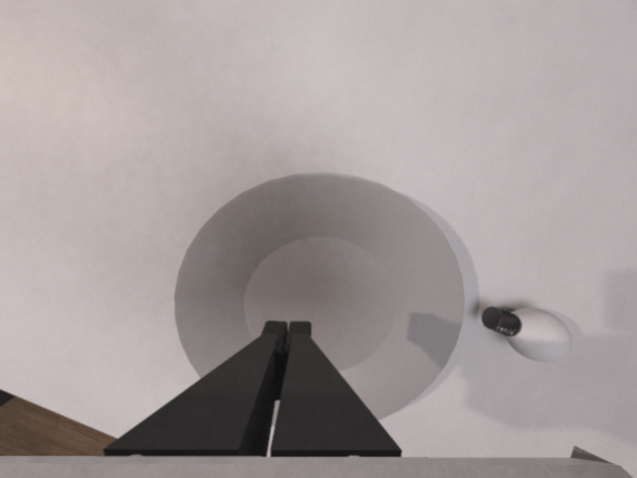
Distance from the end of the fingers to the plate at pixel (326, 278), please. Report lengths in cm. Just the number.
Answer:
8.0
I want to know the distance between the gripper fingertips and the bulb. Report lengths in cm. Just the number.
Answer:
17.1
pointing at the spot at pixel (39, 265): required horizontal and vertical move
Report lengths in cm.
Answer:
19.3 left, 0.8 up
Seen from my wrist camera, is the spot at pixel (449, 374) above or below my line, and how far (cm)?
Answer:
9.3 down
